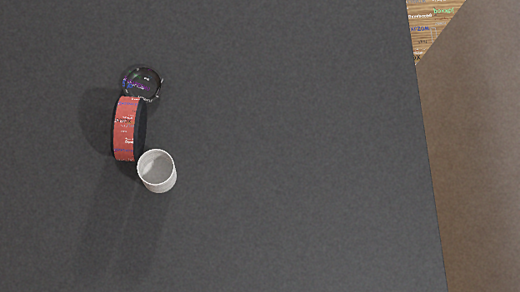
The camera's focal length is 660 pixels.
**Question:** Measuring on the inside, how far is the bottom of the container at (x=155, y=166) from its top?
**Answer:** 5 centimeters.

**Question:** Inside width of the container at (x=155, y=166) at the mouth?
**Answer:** 5 centimeters.

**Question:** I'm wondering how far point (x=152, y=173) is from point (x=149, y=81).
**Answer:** 13 centimeters.

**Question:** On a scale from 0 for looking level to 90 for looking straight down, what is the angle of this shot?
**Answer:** 74 degrees.

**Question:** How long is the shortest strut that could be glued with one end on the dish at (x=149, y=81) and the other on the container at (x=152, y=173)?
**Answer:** 8 centimeters.

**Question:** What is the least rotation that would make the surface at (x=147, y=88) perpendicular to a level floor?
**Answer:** 90 degrees.

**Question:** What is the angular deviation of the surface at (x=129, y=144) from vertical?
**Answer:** 46 degrees.

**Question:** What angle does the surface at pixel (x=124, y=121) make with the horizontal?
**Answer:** 4 degrees.

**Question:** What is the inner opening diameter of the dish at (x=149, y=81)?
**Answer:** 5 centimeters.

